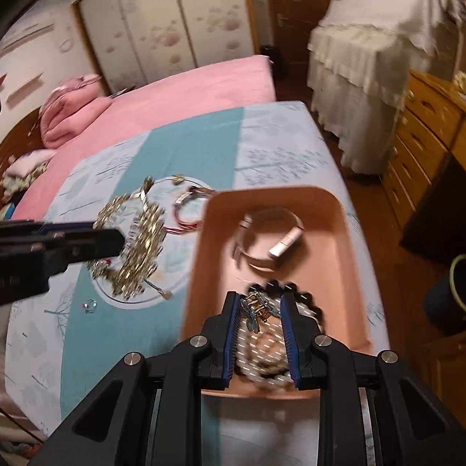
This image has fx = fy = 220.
Query: Need depth of the watch @ (x=277, y=253) from the camera. (in inches)
Result: around 7.4 inches
Query: What does the watch @ (x=277, y=253) measure across? (in inches)
Result: around 2.4 inches
